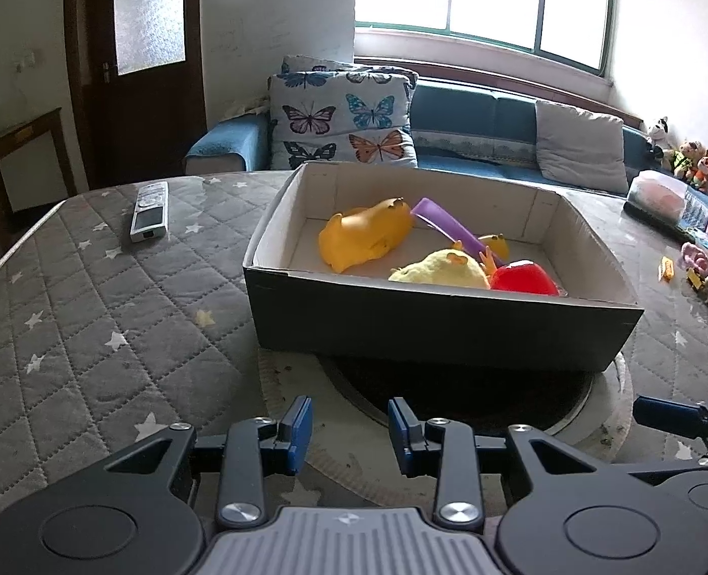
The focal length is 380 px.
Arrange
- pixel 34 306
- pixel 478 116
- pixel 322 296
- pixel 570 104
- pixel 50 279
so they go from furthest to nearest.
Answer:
1. pixel 570 104
2. pixel 478 116
3. pixel 50 279
4. pixel 34 306
5. pixel 322 296

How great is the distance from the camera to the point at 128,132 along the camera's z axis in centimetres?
189.0

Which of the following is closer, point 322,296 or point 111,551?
point 111,551

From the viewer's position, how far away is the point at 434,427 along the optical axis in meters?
0.105

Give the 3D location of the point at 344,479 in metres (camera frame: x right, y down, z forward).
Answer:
(-0.005, 0.104, 0.185)

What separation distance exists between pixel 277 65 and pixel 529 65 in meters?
1.755

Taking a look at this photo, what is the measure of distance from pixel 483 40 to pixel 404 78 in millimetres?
1321

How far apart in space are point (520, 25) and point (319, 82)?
6.111 ft

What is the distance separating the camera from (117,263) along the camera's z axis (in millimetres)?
348

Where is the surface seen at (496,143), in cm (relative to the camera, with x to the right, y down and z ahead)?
(74.1, -76.5, 176.7)

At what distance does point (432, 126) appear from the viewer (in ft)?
5.684

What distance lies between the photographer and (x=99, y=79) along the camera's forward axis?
1659 millimetres

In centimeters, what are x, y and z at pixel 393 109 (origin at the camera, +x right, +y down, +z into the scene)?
(17.2, -77.3, 149.0)

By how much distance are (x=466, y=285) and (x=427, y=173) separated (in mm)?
160

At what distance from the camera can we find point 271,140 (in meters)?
1.501

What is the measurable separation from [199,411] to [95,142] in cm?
239.2

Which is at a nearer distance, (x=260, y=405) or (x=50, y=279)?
(x=260, y=405)

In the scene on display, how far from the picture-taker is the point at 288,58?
147.2 centimetres

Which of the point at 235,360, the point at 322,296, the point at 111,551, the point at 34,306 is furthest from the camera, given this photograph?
the point at 34,306

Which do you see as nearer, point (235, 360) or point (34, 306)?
point (235, 360)

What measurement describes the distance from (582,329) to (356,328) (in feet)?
0.515

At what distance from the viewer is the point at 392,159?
148.9cm

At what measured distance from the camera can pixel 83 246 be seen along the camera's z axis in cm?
37.9
